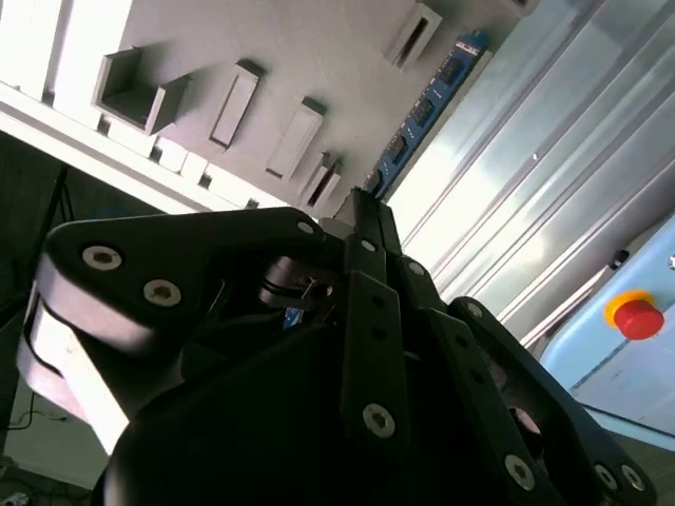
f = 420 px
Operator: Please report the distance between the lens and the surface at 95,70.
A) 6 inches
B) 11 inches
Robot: B)
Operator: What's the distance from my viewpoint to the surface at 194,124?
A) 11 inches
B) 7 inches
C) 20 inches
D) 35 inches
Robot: A)
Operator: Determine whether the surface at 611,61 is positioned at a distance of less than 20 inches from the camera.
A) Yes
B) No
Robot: A)
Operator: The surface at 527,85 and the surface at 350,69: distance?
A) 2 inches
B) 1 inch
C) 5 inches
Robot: C)
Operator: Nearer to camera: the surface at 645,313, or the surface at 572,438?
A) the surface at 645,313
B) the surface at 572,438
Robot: B)
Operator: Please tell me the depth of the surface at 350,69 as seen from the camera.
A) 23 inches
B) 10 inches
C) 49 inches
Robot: B)
